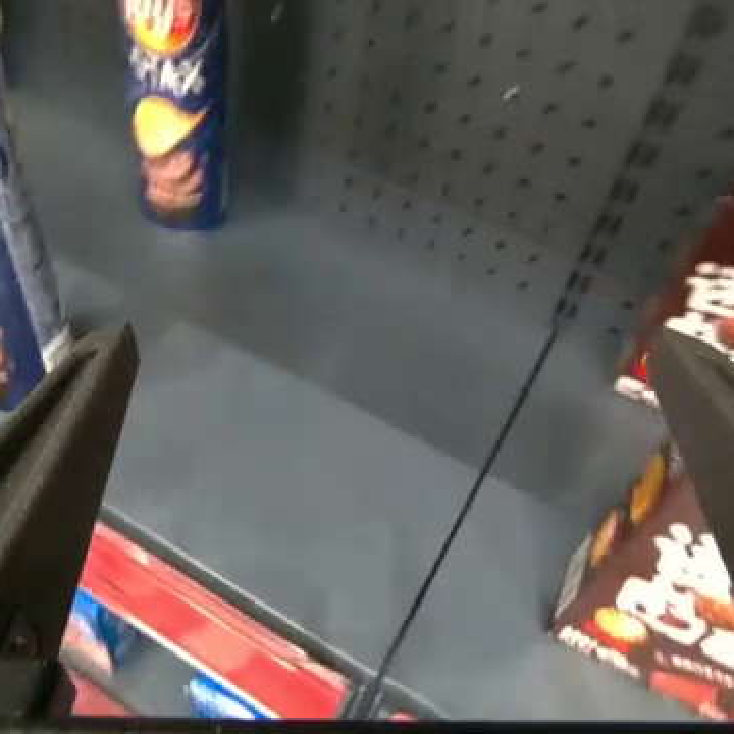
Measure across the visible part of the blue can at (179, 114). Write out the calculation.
Physical span ≈ 6.1 cm
Edge pixels: (131, 115), (224, 114)
Apparent span = sqrt((224 - 131)^2 + (115 - 114)^2) = 93 px
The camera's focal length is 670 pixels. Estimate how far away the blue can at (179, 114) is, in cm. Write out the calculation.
Distance from the camera = focal length * physical span / apparent span = 670 * 6.1 / 93 = 43.9 cm
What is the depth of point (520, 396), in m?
0.42
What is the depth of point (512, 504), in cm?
36.2
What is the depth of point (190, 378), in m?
0.40
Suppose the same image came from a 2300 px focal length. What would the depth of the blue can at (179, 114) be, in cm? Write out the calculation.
Distance from the camera = focal length * physical span / apparent span = 2300 * 6.1 / 93 = 150.9 cm
